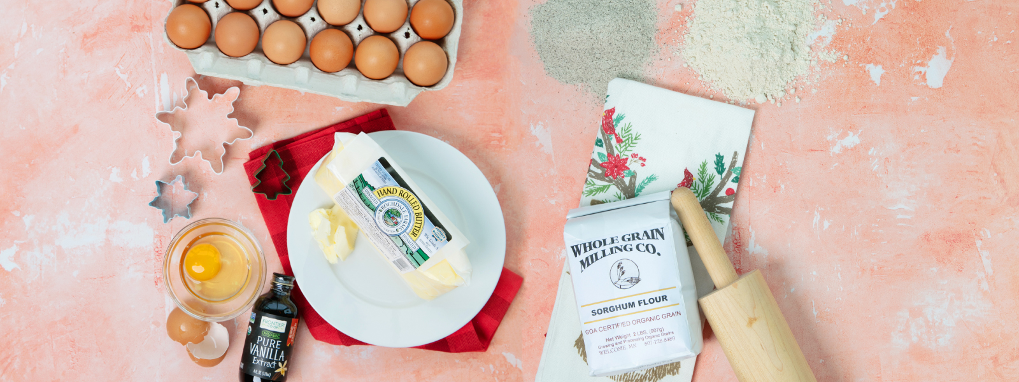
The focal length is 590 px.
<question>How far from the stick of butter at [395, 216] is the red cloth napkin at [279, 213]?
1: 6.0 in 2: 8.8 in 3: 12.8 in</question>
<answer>1: 6.0 in</answer>
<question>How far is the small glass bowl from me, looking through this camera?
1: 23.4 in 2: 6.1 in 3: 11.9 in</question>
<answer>1: 23.4 in</answer>
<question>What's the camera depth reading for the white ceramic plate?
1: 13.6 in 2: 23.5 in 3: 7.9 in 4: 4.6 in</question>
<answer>2: 23.5 in</answer>
